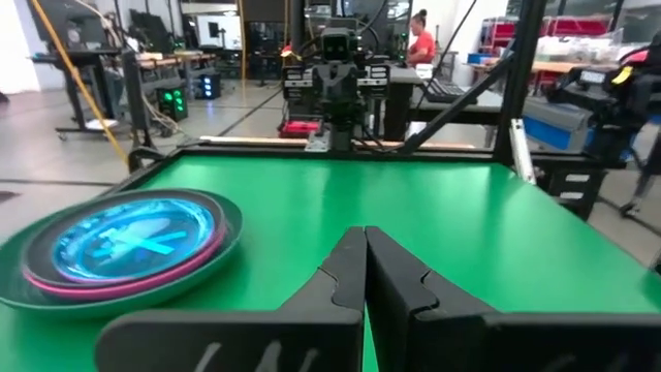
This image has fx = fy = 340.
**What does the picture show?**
A robot gripper is over a green tabletop with a stack of round dishes on its left side, in a busy workshop.

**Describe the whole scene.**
A black gripper reaches over a green work surface, with a stack of round dishes on the left, the top one a shiny translucent blue. A black frame and robotic equipment stand around the table. Behind it is a workshop with desks, computers and a person in a red top.

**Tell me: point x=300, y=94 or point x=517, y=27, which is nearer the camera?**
point x=300, y=94

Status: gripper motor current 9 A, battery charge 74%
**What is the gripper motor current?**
The gripper motor current is 9 A.

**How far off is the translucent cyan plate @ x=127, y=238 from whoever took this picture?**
385 millimeters

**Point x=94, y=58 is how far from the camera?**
3318 millimeters

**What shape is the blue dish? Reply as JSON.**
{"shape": "round"}

